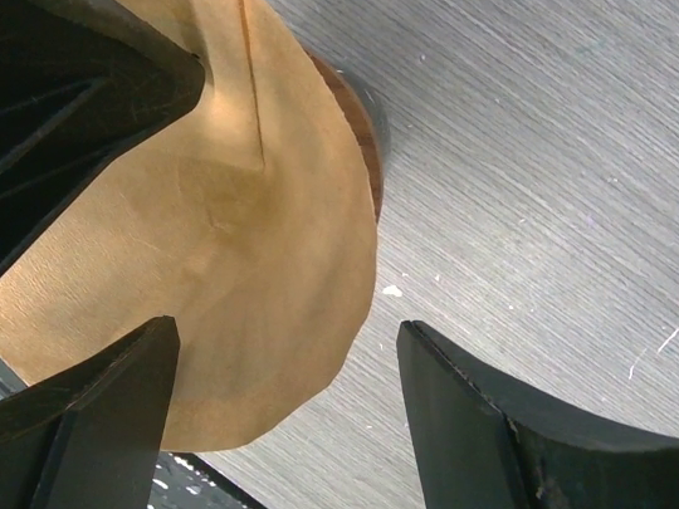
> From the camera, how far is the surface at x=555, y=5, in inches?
10.8 in
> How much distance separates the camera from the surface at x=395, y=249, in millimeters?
322 mm
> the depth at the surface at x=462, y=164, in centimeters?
30.3 cm
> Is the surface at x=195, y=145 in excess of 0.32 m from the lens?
nope
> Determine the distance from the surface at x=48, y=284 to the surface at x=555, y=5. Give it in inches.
10.3 in
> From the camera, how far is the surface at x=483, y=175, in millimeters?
303 mm
